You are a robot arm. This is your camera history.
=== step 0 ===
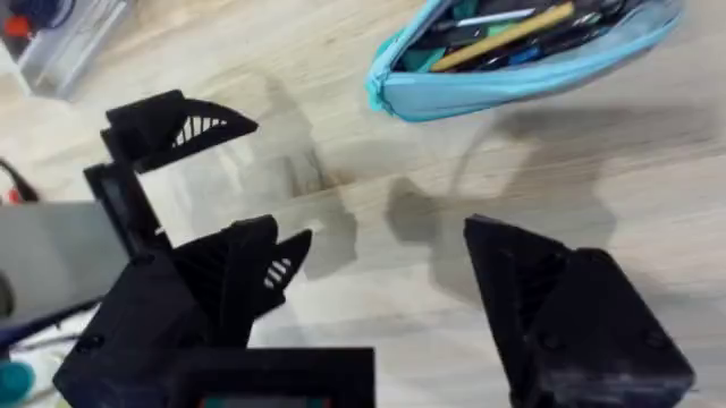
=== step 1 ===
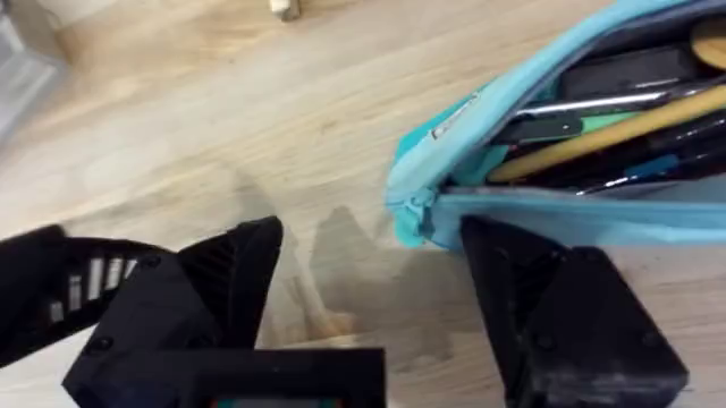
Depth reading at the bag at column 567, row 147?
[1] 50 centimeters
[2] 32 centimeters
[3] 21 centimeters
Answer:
3
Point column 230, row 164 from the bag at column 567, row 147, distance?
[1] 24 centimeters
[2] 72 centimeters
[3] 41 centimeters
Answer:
1
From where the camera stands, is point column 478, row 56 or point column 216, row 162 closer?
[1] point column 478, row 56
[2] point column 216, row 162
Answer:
1
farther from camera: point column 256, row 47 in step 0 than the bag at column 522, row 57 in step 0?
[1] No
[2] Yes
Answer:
2
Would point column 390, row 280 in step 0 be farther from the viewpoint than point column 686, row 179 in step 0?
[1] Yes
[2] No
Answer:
1
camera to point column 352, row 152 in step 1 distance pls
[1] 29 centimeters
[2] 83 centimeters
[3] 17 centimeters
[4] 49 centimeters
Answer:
1
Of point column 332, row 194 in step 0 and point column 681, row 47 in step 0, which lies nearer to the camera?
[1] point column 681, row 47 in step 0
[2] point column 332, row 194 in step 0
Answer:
1
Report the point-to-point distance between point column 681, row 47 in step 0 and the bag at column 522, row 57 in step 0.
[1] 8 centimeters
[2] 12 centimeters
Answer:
2
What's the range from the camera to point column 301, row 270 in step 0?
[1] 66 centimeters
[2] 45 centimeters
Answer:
2
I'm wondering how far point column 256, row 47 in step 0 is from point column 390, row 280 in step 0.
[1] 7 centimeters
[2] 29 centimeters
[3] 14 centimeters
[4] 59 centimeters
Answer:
2
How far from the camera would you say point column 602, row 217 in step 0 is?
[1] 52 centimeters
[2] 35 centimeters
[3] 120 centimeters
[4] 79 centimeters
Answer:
2
